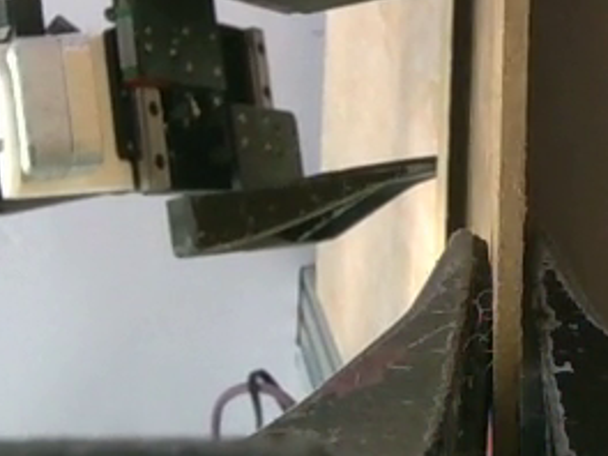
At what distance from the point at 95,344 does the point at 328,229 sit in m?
0.520

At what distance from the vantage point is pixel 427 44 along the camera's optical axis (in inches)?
19.52

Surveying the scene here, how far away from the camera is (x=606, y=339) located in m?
0.098

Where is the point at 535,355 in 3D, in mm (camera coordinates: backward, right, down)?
(-98, 23, 13)

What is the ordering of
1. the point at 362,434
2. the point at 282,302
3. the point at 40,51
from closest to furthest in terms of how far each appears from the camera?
the point at 362,434 < the point at 40,51 < the point at 282,302

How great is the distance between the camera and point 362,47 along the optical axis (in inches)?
25.57

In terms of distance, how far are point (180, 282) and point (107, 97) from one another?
0.554m

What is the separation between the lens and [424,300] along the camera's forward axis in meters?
0.114

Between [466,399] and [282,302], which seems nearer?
[466,399]

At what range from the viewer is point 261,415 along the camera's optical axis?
95.7 cm

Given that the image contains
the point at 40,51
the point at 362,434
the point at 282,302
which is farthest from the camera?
the point at 282,302

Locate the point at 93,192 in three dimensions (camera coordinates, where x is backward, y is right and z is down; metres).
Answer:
(-0.376, -0.072, -0.014)

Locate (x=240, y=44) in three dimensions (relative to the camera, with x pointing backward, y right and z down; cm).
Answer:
(-44.8, -2.7, -8.0)

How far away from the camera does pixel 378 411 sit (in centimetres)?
8.5

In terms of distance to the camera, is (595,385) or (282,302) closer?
(595,385)

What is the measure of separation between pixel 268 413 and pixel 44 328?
0.678 feet

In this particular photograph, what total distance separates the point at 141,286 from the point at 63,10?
242mm

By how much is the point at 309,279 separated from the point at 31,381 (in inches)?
9.58

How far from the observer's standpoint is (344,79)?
2.376 feet

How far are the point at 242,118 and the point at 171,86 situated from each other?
4.8 cm

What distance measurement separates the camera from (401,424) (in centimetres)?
8.2

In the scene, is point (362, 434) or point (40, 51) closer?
point (362, 434)

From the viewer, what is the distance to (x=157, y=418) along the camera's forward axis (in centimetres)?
94.9
